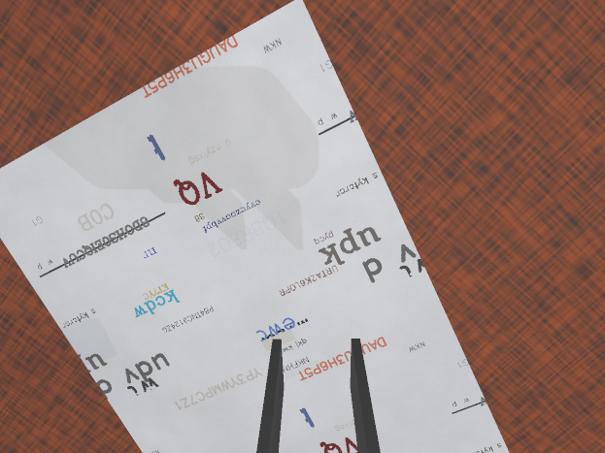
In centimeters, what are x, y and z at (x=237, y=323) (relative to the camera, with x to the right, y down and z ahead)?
(-3.8, 5.7, 23.3)

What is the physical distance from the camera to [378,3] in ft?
0.63

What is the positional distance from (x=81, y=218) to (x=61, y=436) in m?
0.15

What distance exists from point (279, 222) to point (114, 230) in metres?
0.09

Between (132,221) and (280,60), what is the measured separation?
0.12 m

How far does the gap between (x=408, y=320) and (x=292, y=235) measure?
3.23 inches

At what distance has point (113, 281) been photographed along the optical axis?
0.758 ft

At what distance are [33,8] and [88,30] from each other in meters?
0.03

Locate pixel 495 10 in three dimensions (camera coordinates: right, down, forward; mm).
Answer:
(92, -103, 190)

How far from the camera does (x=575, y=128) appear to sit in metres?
0.20

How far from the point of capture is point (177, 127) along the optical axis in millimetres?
210

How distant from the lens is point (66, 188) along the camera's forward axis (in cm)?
22.0

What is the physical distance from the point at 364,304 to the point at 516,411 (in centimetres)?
11.3

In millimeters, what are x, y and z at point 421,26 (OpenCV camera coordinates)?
(58, -97, 193)

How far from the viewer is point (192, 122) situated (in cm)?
20.9

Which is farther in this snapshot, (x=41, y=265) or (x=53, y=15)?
(x=41, y=265)

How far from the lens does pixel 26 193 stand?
0.729 feet

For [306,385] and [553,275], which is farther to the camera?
[306,385]

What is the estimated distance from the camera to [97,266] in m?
0.23

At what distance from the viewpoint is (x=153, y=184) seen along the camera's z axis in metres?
0.22
